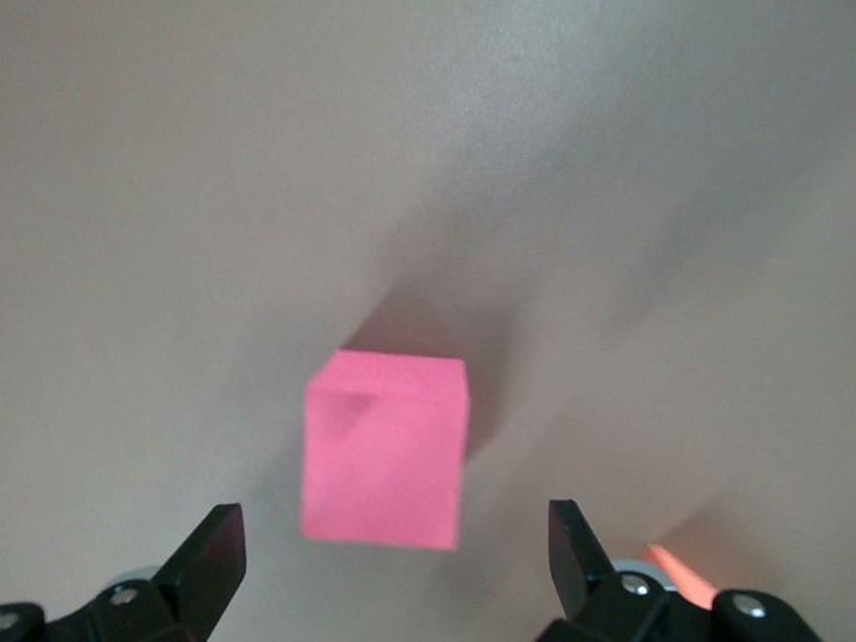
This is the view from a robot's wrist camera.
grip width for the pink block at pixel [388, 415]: 5.7 cm
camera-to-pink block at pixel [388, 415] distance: 18.4 cm
